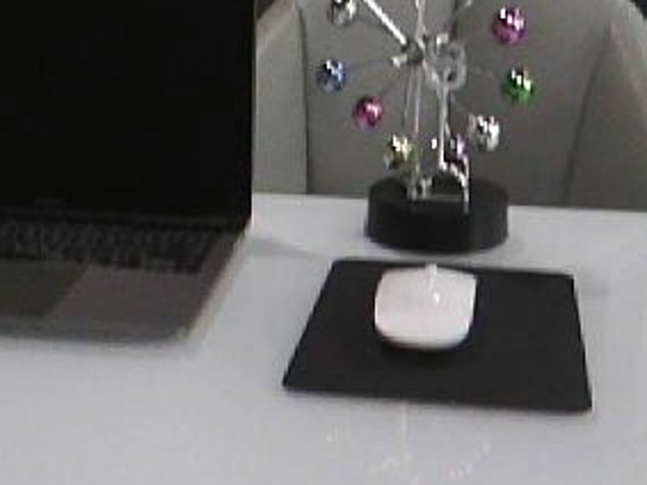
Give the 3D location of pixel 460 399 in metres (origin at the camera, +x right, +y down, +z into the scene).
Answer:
(0.072, 0.082, 0.587)

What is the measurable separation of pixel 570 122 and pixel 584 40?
0.245 feet

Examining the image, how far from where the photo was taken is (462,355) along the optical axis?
0.639 m

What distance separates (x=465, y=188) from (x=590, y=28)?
0.309m

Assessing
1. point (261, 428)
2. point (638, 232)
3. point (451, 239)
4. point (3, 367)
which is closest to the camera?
point (261, 428)

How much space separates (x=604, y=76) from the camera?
1.027 m

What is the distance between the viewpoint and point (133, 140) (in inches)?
32.99

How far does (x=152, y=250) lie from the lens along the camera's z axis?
76.8 cm

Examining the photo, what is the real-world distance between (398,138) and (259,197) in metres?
0.139

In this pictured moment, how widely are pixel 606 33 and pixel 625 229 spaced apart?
0.827ft

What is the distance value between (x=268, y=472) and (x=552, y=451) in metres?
0.139

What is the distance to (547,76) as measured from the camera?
104.7 cm

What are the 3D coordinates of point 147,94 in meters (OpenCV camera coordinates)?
(-0.128, -0.106, 0.830)

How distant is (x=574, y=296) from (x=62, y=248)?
1.130ft

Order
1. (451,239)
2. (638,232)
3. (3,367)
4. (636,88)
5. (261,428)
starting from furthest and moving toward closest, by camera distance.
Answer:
(636,88), (638,232), (451,239), (3,367), (261,428)

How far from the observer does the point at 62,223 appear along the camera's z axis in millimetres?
821

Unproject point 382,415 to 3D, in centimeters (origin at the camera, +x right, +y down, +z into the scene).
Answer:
(3.1, 8.9, 57.3)

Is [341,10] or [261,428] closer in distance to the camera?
[261,428]

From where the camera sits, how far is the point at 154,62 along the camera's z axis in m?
0.825

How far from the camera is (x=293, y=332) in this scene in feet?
2.203

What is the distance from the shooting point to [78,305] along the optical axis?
67.6 cm

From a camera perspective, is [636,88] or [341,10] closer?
[341,10]

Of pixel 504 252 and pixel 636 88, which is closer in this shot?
pixel 504 252
